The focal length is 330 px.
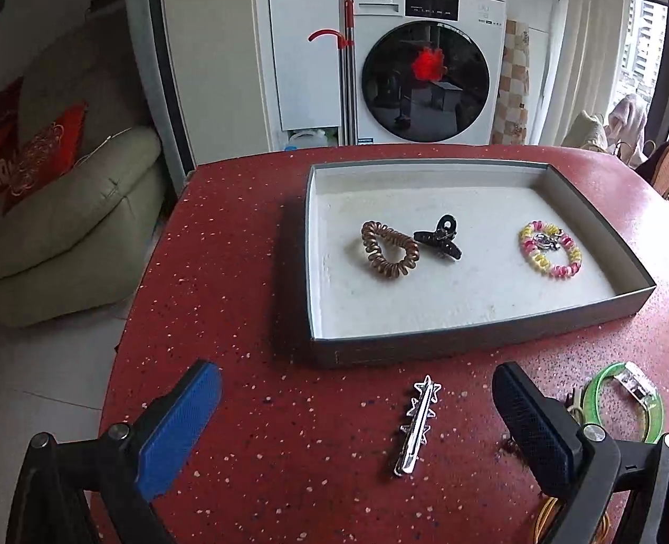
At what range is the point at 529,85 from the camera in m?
1.036

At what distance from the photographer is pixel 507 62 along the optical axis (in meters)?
0.981

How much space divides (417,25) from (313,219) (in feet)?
3.402

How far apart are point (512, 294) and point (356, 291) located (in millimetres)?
123

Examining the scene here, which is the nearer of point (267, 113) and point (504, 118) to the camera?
point (267, 113)

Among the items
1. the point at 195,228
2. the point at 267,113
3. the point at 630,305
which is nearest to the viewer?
the point at 630,305

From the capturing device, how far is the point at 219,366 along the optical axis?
0.689 ft

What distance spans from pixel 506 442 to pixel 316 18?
48.19 inches

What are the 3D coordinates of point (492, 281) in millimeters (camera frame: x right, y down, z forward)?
(126, 8, 239)

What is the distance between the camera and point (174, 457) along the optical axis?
74 millimetres

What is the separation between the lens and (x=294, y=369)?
0.204 m

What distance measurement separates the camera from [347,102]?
3.044 feet

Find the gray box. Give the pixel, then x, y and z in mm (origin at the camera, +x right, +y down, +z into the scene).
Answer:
[484, 325], at (87, 31, 174)

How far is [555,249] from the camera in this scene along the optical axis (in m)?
0.257

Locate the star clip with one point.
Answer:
(418,422)

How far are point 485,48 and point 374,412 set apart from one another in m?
1.285

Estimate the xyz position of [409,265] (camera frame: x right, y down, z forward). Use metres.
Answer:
(0.056, -0.005, 0.240)

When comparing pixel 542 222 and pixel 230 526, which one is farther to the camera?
pixel 542 222

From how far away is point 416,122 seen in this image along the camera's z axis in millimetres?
1145
